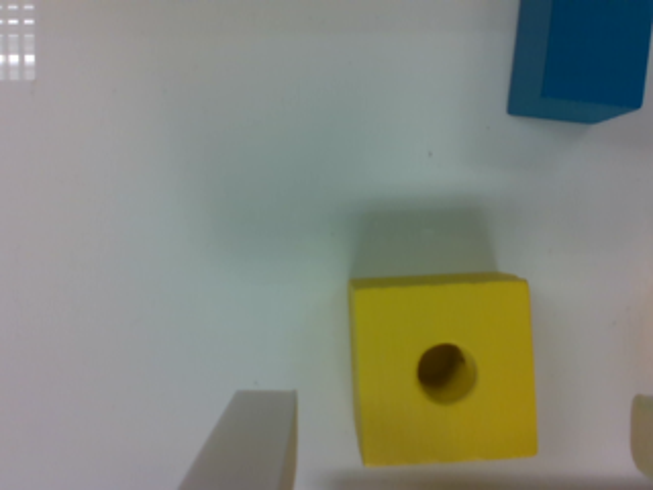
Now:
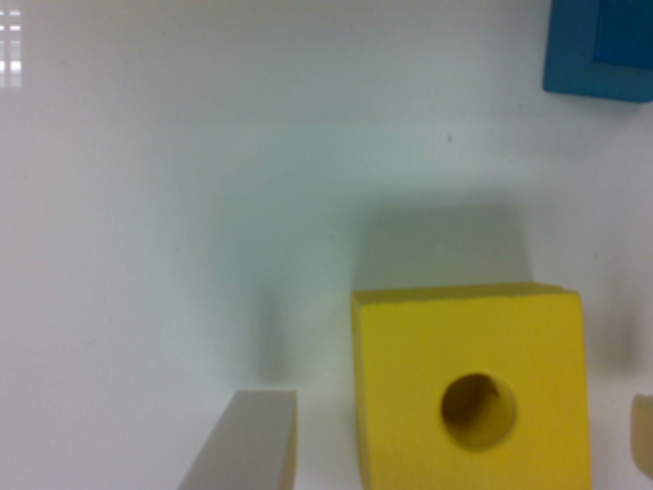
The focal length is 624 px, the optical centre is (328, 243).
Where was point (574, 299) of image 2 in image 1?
[523, 285]
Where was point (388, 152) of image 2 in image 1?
[379, 164]
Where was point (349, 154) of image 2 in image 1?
[347, 165]
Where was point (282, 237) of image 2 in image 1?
[291, 234]
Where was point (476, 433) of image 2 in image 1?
[446, 392]
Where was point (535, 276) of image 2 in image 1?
[499, 267]
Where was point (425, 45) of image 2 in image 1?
[410, 77]
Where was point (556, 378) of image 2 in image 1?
[508, 348]
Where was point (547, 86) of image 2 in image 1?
[511, 110]
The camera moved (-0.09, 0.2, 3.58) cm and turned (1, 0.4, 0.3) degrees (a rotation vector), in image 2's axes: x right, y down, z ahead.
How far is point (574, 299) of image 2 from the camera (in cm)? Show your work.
In image 1: (523, 285)
Lens distortion: small
With the camera's turn undone = (523, 285) rotated by (-1, -0.4, -0.3) degrees = (519, 295)
Disparity in x = 519 - 574 = -55 px
Pixels from centre = 519 - 328 = 191 px
Depth = (focal length * move right - pixels from centre * move ahead) / disparity = (624 * (-0.09) - 191 * 3.58) / (-55) = (-56.16 - 683.78) / (-55) = -739.94 / (-55) = 13.5 cm
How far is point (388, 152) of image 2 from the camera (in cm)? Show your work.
In image 1: (379, 164)
Lens distortion: small
With the camera's turn undone = (379, 164) rotated by (-1, -0.4, -0.3) degrees = (374, 175)
Disparity in y = 175 - 152 = 23 px
Pixels from centre = 175 - 243 = -68 px
Depth = (focal length * move down - pixels from centre * move ahead) / disparity = (624 * 0.2 - (-68) * 3.58) / 23 = (124.8 - (-243.44)) / 23 = 368.24 / 23 = 16.0 cm
